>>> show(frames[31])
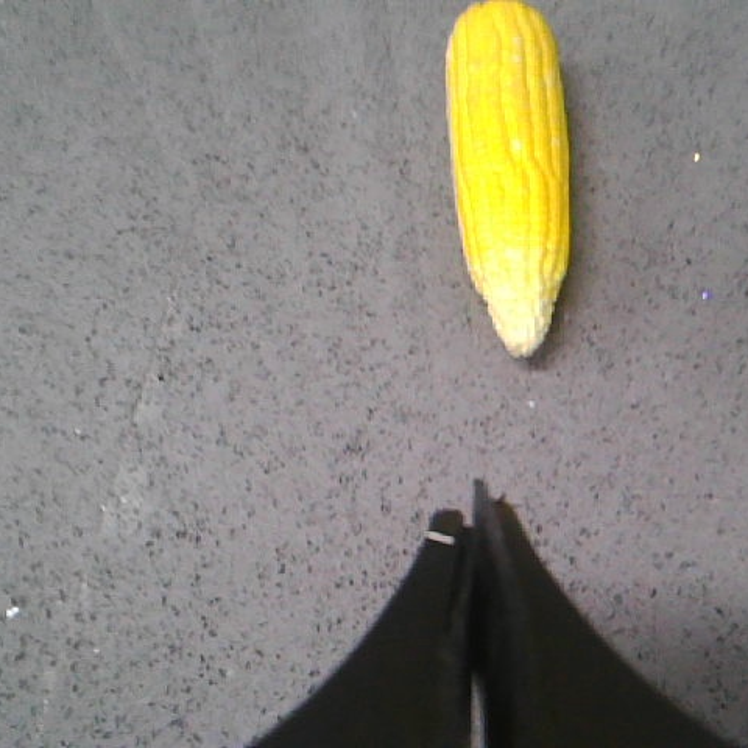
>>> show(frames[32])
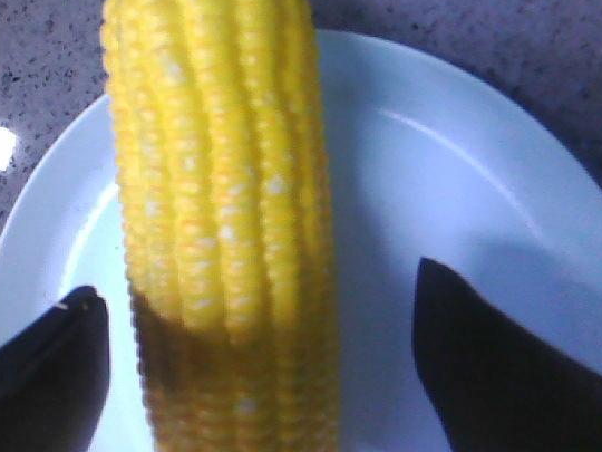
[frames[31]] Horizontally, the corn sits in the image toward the right.
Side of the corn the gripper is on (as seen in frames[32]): right
